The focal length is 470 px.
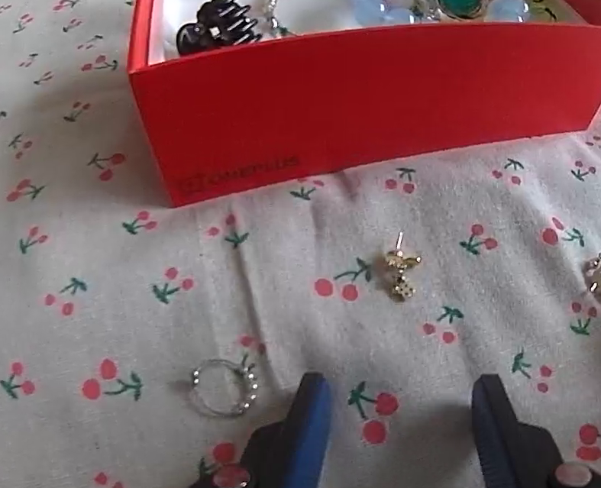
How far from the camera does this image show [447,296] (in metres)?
0.137

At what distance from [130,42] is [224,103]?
1.36 inches

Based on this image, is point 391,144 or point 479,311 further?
point 391,144

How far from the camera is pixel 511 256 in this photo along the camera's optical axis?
14.2cm

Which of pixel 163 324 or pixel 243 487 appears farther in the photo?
pixel 163 324

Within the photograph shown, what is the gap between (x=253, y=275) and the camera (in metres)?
0.141

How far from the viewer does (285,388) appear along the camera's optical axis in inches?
4.81

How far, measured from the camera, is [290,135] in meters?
0.146

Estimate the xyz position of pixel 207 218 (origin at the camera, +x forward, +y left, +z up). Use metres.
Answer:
(0.152, 0.031, 0.009)

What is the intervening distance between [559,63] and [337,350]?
0.411 ft

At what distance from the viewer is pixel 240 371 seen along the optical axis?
0.125 metres

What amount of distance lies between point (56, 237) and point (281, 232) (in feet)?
0.262

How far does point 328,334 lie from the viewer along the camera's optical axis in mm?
131

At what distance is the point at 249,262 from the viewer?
0.472ft

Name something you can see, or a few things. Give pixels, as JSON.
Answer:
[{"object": "silver ring", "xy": [223, 389]}]

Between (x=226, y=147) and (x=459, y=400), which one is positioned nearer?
(x=459, y=400)

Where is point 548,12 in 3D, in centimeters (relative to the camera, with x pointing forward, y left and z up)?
(16.2, -9.9, 10.1)

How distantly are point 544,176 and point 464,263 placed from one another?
0.168 ft
